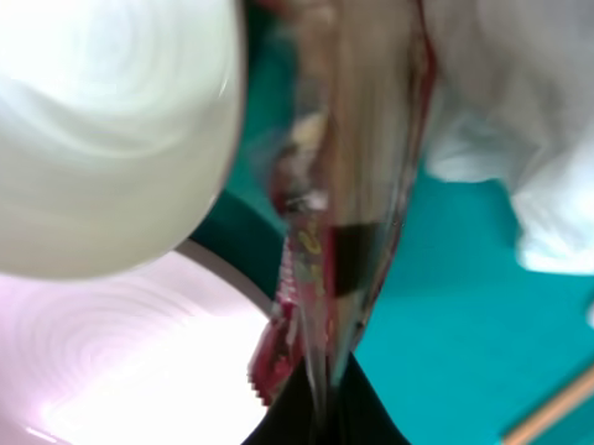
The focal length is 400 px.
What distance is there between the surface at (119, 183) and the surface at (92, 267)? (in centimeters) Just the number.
3.6
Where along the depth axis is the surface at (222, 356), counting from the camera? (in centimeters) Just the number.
18.4
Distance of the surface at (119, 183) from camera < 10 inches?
Yes.
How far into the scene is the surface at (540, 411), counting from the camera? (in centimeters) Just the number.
17.4
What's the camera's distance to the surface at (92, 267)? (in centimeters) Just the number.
10.9
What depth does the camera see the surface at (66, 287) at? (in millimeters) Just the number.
178
